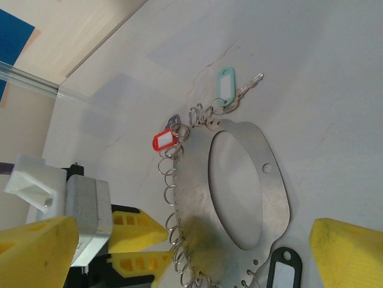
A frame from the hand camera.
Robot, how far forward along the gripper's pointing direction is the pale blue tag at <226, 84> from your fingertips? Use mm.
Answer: 191 mm.
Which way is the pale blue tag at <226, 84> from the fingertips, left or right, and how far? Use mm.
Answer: 36 mm right.
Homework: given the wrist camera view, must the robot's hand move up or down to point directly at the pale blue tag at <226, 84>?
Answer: Up.
